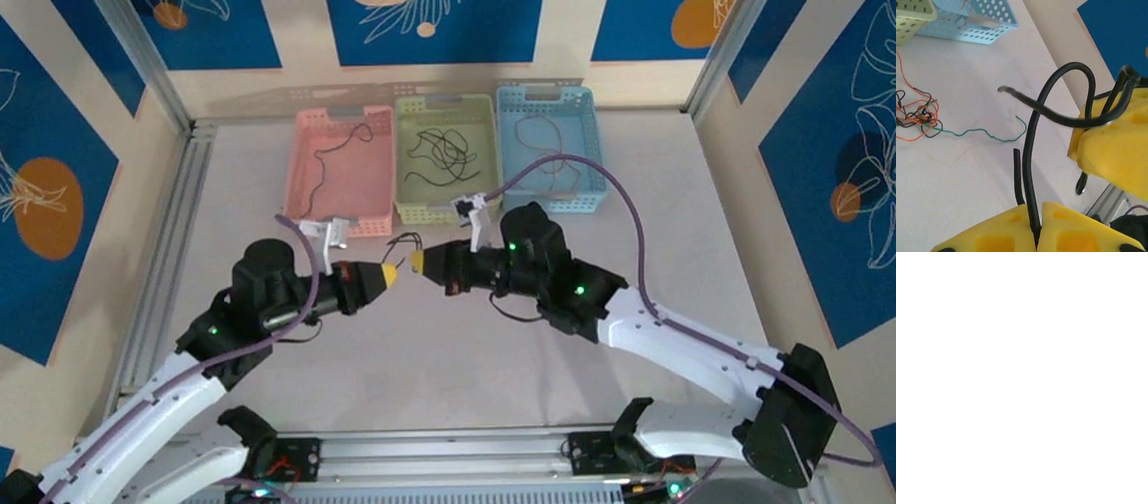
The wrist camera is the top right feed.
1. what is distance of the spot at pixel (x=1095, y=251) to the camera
It's 7 cm away.
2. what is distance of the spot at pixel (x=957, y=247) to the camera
It's 7 cm away.
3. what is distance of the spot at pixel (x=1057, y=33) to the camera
It's 80 cm away.
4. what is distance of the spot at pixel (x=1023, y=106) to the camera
It's 57 cm away.
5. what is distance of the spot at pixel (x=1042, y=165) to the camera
It's 54 cm away.
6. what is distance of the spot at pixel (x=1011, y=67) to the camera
It's 60 cm away.
